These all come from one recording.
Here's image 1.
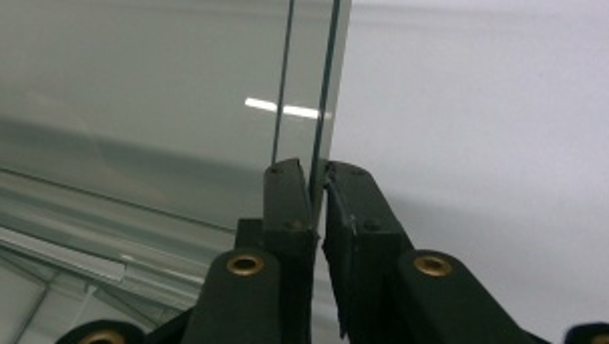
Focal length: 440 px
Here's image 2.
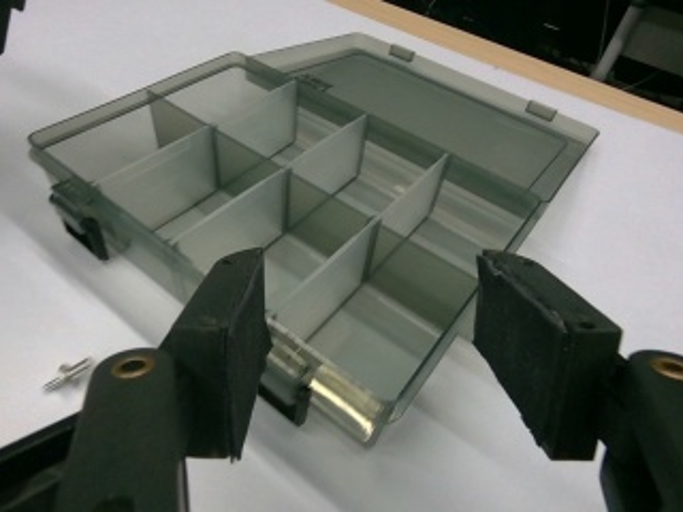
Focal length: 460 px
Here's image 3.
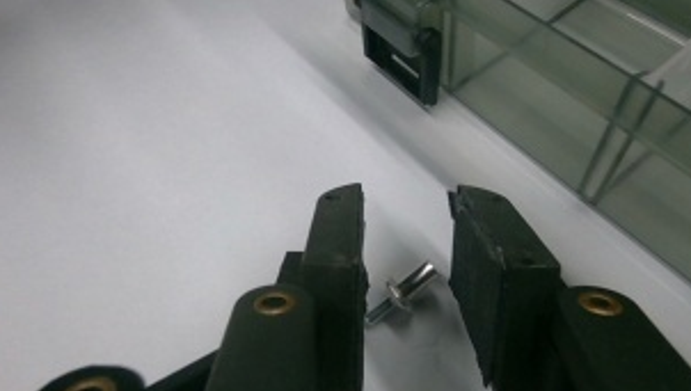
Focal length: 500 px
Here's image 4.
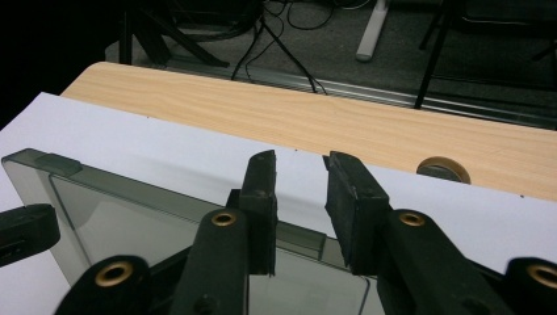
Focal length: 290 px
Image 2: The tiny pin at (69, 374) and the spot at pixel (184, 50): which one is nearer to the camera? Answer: The tiny pin at (69, 374)
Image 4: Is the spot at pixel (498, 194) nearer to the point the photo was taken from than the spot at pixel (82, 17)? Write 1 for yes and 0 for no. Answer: 1
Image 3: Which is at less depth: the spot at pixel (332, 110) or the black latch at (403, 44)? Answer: The black latch at (403, 44)
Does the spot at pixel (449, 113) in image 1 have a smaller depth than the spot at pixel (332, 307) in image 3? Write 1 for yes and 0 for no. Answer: 0
